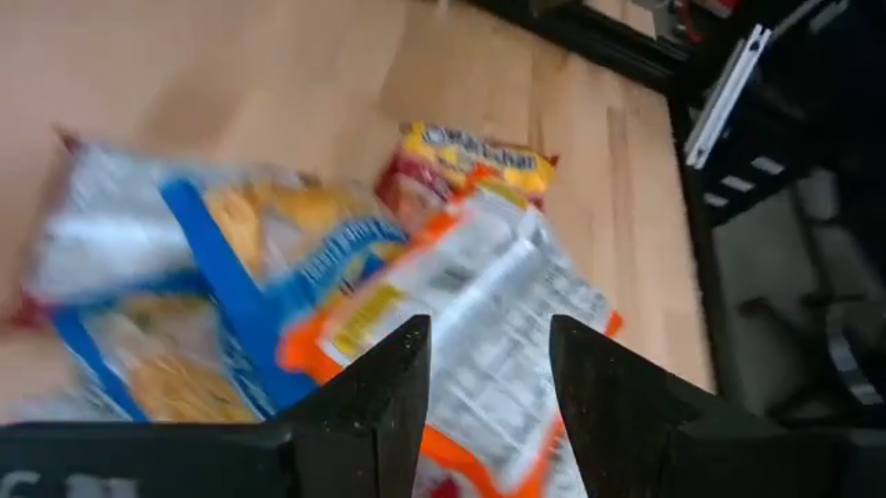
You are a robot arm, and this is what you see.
Knock the blue-yellow packet at pixel (291,242) into the orange-and-white packet at pixel (481,275): which way does the orange-and-white packet at pixel (481,275) go on camera, left or right?
1: left
2: right
Answer: 2
Pulling a string tight with the orange-and-white packet at pixel (481,275) as the anchor and the blue-yellow packet at pixel (291,242) as the far end, which way does it stretch in the image, left or right?
1: left
2: right
Answer: 1
